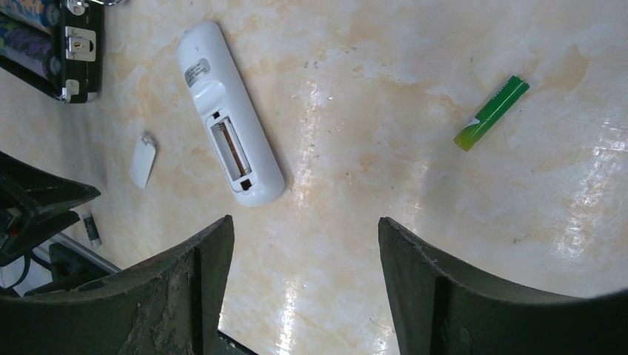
How far forward until the jaws are level with the remote? Answer: 0.106 m
how far ahead along the gripper direction is the green battery Answer: 0.052 m
Left/right offset of the green battery with respect to the end effector? Answer: 0.096 m to the right
Determine whether the gripper is lined up with the remote to a tolerance of 0.03 m. Reply YES or NO. Answer: NO
